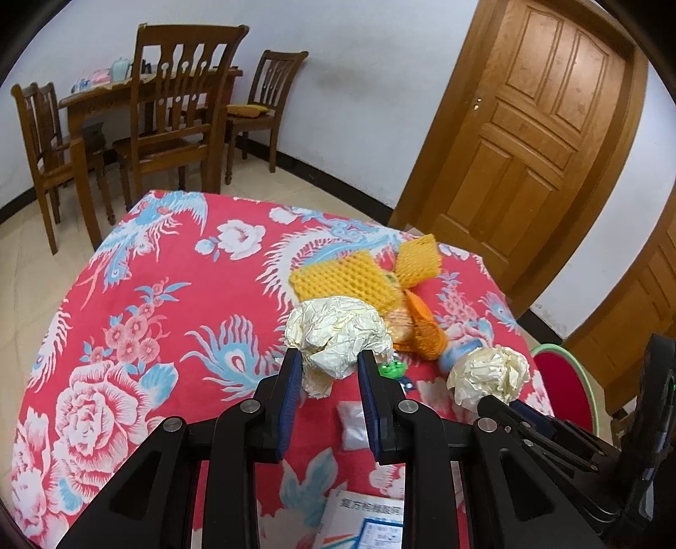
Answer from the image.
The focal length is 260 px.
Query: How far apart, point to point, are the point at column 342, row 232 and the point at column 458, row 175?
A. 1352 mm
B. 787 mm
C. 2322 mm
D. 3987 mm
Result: A.
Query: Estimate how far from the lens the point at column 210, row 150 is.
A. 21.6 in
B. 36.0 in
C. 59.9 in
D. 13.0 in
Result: B.
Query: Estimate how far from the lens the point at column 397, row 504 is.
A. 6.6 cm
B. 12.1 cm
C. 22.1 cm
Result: B.
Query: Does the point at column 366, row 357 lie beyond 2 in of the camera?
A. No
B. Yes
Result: B.
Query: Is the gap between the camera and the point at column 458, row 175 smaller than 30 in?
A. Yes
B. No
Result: B.
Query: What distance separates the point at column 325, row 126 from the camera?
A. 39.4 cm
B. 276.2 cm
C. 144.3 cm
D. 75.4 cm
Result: C.
